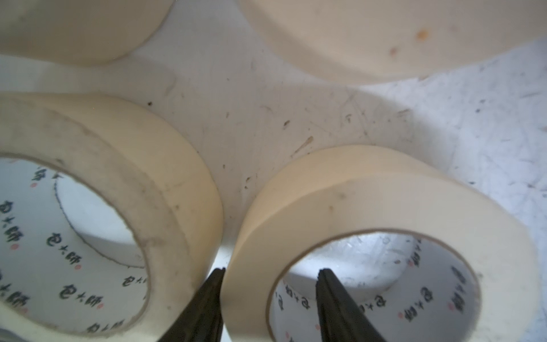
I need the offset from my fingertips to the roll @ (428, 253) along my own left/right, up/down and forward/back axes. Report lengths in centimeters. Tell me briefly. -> 7.7 cm right, 1.1 cm up and 0.5 cm forward to get there.
